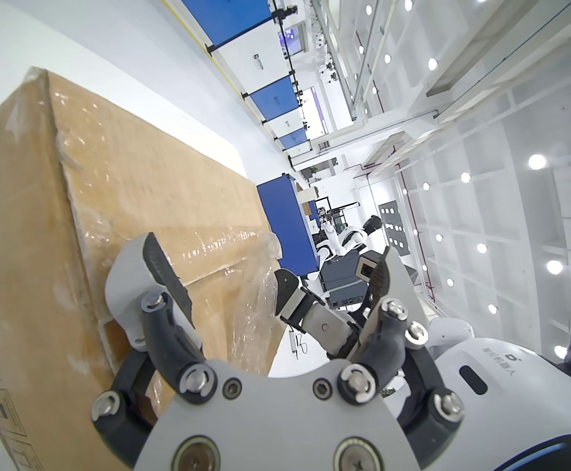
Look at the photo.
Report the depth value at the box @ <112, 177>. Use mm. The depth is 113 millimeters.
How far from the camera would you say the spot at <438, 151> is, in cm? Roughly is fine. 541 centimeters from the camera.
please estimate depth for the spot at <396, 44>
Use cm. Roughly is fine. That's 470 centimeters.
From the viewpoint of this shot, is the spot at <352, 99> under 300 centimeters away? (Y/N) N
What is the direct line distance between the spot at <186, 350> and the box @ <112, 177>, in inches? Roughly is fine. About 4 inches, straight-line.
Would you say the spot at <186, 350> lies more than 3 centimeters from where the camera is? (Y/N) Y
